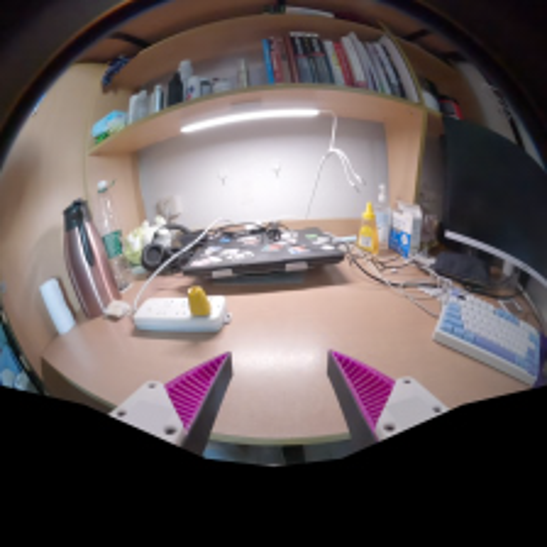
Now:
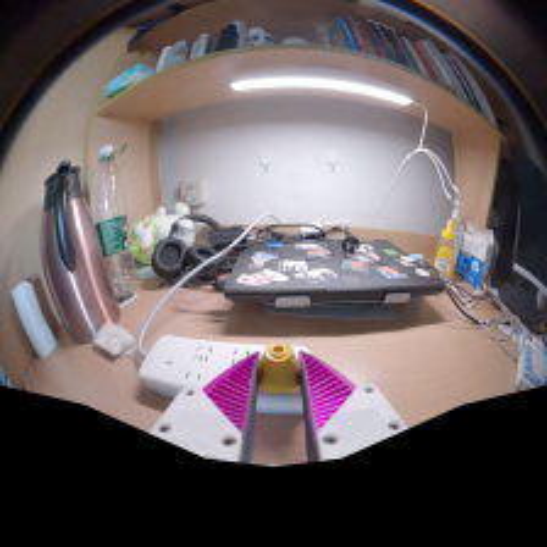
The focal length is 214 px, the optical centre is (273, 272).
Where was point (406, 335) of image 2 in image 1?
[306, 292]
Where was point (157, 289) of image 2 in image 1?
[145, 279]
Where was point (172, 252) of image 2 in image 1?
[154, 253]
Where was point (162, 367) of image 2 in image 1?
[145, 312]
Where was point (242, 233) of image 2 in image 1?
[201, 234]
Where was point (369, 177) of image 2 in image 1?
[310, 176]
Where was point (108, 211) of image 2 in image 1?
[108, 227]
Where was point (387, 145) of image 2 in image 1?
[324, 146]
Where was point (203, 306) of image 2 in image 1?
[175, 285]
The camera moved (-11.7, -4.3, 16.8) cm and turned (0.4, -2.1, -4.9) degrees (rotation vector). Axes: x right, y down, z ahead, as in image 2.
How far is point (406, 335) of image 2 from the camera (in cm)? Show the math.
Same point in image 1: (306, 292)
Lens distortion: too large to triangulate
Depth ≈ 26.0 cm
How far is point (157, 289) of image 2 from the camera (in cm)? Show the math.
Same point in image 1: (145, 279)
Lens distortion: too large to triangulate
Depth ≈ 40.0 cm
